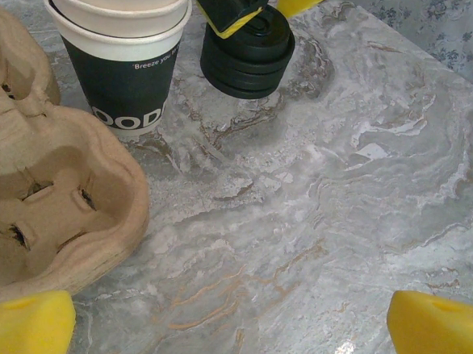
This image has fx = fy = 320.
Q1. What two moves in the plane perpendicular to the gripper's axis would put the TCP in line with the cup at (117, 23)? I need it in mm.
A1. Left: 62 millimetres, up: 80 millimetres.

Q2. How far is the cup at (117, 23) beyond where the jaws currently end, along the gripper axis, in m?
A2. 0.12 metres.

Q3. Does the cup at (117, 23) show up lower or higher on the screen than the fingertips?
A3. Higher.

